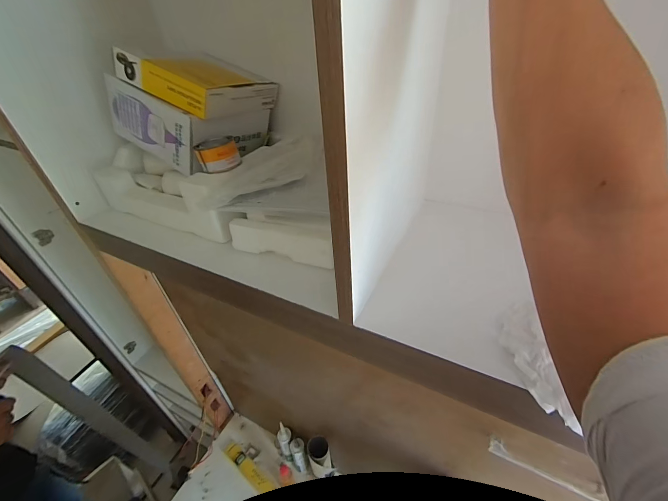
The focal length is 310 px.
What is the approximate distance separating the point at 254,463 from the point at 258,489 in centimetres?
8.6

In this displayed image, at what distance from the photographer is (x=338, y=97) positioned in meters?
0.245

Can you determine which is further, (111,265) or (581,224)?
(111,265)

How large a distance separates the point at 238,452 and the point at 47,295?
94.0 centimetres

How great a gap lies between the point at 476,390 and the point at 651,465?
237 mm

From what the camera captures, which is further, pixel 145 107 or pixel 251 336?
pixel 251 336

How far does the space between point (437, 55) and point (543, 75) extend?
326 millimetres

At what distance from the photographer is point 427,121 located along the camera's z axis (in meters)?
0.539

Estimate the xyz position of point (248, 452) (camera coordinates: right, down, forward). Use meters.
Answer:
(-0.341, 0.802, 1.225)

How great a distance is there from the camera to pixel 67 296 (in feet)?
3.713

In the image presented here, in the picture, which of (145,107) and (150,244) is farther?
(150,244)

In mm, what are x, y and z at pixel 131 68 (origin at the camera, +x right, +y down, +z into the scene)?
(-360, -322, 548)

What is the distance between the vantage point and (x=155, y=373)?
146.3 centimetres

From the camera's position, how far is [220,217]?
0.545 m

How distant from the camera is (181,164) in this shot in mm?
590

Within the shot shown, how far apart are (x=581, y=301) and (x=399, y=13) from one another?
30.3 centimetres

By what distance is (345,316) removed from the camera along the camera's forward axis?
414 mm

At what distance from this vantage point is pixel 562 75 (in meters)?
0.206

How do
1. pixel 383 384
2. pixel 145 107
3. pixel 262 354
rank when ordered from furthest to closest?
pixel 262 354 > pixel 383 384 > pixel 145 107

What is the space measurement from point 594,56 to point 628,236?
4.55 inches

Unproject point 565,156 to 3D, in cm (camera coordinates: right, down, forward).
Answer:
(15.4, -6.3, 20.7)

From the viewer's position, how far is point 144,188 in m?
0.663

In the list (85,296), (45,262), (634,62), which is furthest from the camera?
(85,296)
